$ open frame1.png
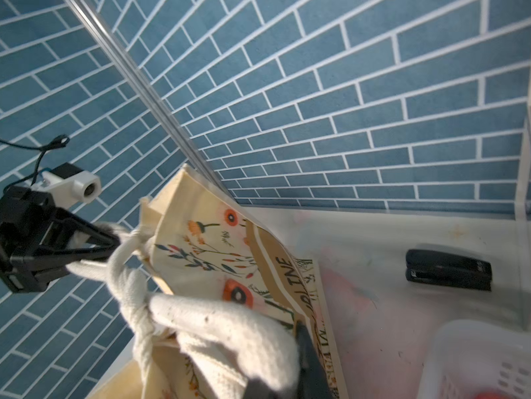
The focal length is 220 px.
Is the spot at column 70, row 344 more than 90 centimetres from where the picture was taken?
Nope.
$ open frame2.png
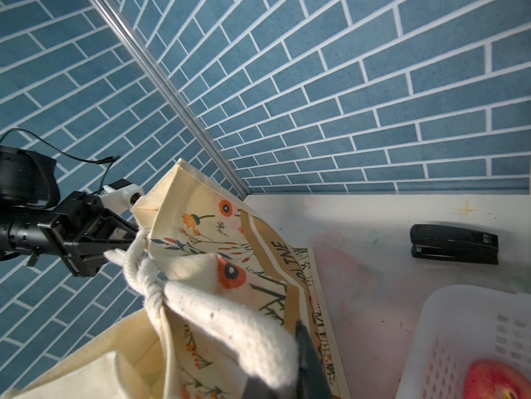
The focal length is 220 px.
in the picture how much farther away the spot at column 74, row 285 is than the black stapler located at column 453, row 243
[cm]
30.8
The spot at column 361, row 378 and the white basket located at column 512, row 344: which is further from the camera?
spot at column 361, row 378
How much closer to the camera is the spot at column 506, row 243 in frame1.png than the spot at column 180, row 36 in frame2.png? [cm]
26.4
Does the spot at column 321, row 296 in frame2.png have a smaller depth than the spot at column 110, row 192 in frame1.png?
Yep.
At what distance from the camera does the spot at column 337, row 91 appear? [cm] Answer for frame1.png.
39.2
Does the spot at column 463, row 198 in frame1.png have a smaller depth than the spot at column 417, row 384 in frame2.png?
Nope.
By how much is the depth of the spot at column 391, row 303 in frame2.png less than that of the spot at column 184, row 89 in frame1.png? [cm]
29.8
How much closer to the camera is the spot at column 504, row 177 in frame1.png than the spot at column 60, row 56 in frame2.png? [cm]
26.6
